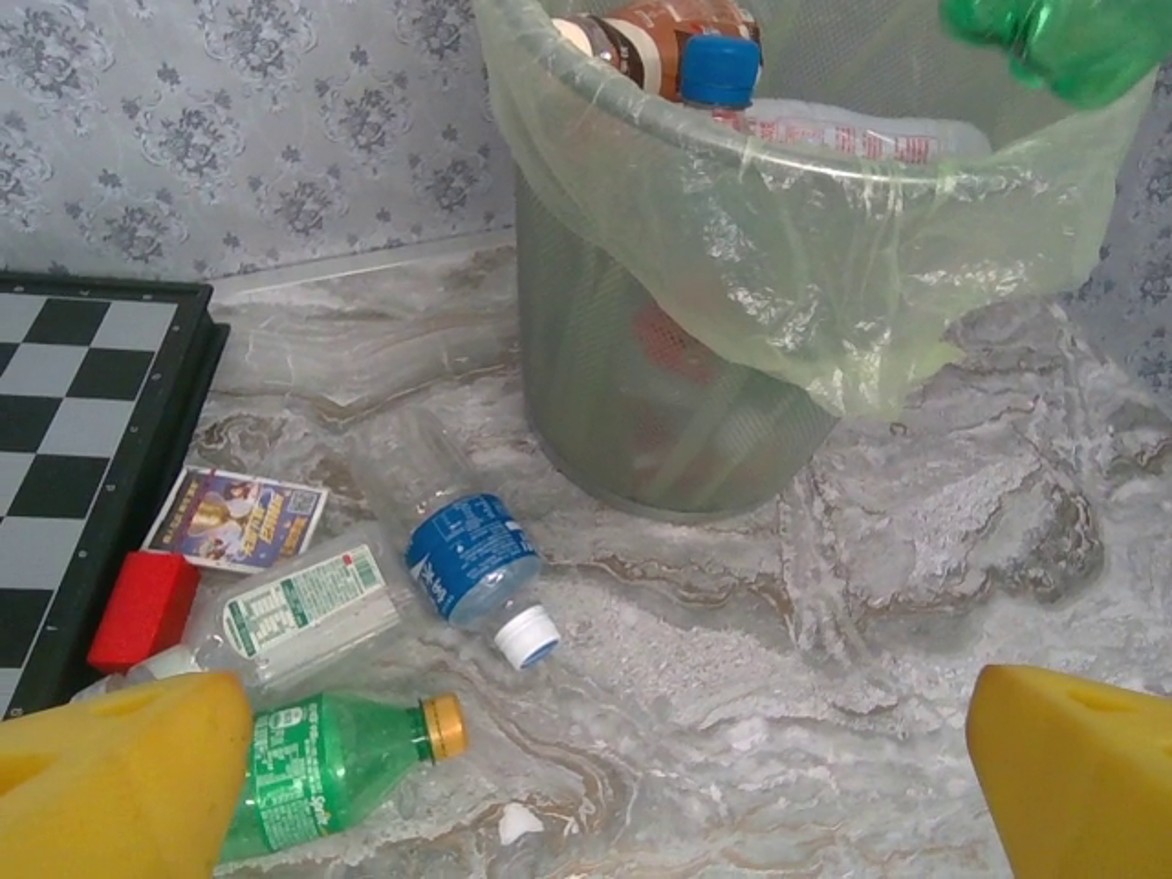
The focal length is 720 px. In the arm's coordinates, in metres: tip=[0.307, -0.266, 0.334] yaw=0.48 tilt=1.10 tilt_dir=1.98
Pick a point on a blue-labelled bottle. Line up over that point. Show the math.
Blue-labelled bottle: at (473, 557)
Where the gripper would land: below the image
Gap right in the image ≈ -0.034 m
Gap up in the image ≈ 0.146 m
Image right, in the arm's axes = (cos(yaw), sin(yaw)) = (cos(0.48), sin(0.48)) = (0.887, 0.462)
Image up, in the arm's axes = (-sin(yaw), cos(yaw)) = (-0.462, 0.887)
Move = gap right × image right + gap up × image up = -0.034 × (0.887, 0.462) + 0.146 × (-0.462, 0.887) = (-0.098, 0.114) m
New position = tip + move = (0.307, -0.266) + (-0.098, 0.114) = (0.209, -0.152) m
Length of the move = √((-0.098)² + 0.114²) = 0.150 m
Already lined up (within 0.02 m)? 0.150 ≥ 0.02, so no
